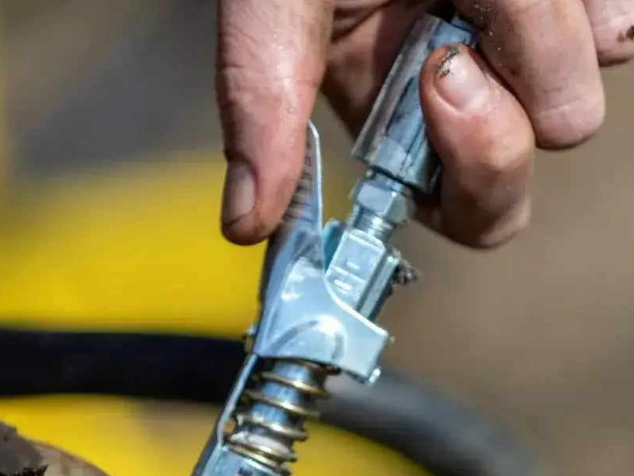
Operator: Set the gripper width for the metal spring at column 277, row 411: how wide is it? Use m. Reply in plain English.
Robot: My estimate is 0.018 metres.
Operator: Please tell me the depth of the grease gun coupler at column 316, row 309 as seen from the camera. Use m. Reply in plain English.
Robot: 0.396 metres or so.
